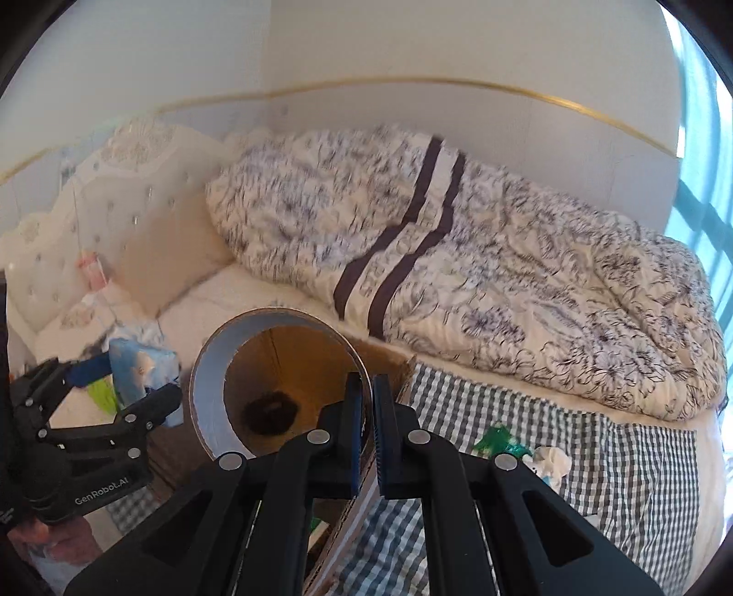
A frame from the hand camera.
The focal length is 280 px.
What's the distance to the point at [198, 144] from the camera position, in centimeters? 93.3 cm
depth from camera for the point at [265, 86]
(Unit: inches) 45.4 in
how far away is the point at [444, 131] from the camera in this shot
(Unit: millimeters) 946 mm
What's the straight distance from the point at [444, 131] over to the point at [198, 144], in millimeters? 1053 mm
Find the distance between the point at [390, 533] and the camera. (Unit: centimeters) 25.1 cm
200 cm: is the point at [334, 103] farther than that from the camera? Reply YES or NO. NO
